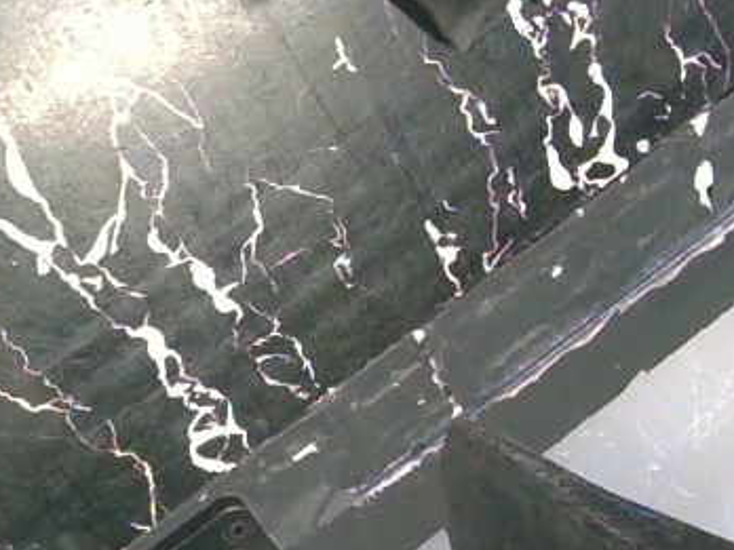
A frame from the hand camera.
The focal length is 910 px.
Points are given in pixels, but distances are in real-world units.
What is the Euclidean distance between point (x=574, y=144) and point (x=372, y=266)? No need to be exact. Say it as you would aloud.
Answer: eleven centimetres
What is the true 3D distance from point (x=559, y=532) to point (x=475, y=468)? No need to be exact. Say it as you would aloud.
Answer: three centimetres
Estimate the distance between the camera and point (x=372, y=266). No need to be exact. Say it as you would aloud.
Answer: forty-one centimetres
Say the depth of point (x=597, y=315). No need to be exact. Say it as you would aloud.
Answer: forty-nine centimetres
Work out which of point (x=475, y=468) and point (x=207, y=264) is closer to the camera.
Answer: point (x=475, y=468)
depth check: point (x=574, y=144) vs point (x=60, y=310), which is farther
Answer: point (x=574, y=144)
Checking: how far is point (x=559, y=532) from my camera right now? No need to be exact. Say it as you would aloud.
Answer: eleven centimetres
